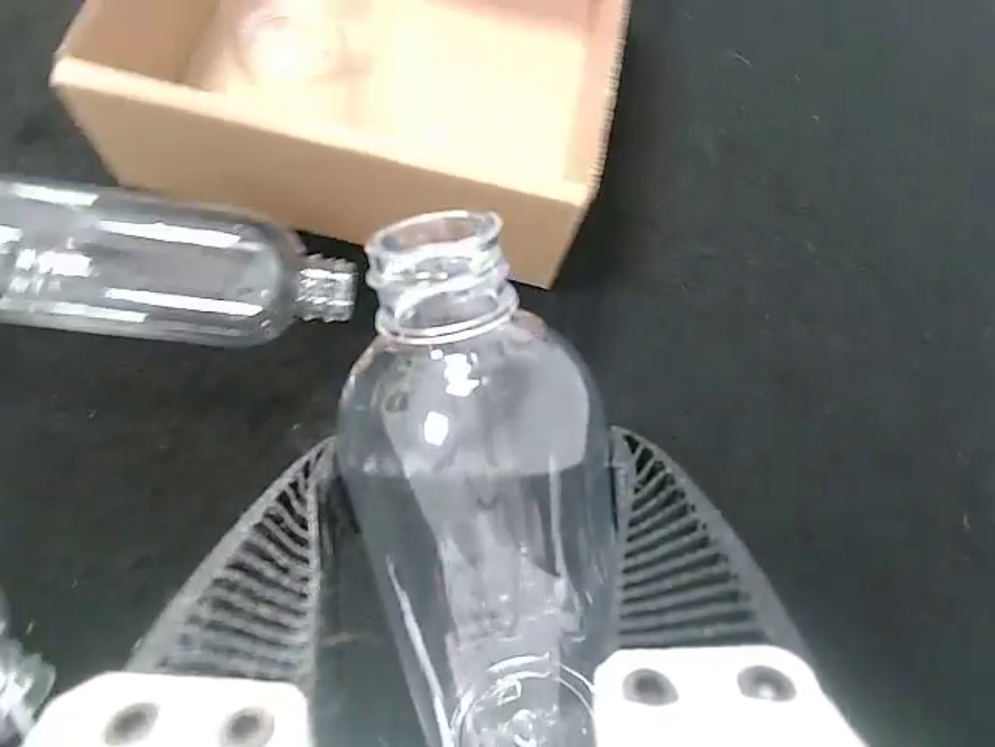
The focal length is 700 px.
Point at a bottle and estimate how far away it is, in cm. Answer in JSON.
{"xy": [98, 260], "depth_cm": 20.7}
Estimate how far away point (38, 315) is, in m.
0.213
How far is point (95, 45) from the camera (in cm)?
21.4
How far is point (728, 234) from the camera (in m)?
0.267
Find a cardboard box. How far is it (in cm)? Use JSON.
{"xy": [482, 108], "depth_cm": 27.9}
